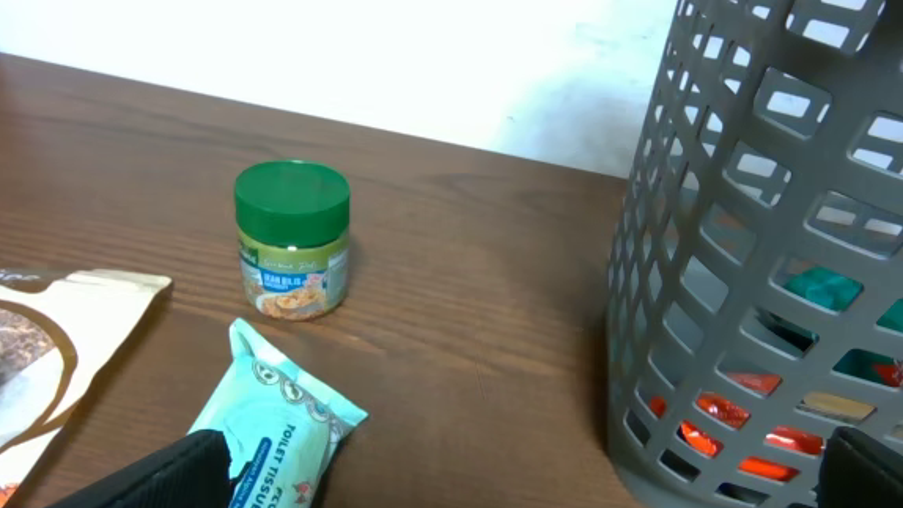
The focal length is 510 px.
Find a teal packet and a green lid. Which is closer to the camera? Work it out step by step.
Teal packet: at (283, 419), depth ≈ 22.4 cm
Green lid: at (291, 192), depth ≈ 29.7 cm
Compare the depths: 22.4 < 29.7
Answer: teal packet
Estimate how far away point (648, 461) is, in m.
0.256
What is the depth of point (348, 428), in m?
0.271
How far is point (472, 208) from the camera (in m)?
0.496
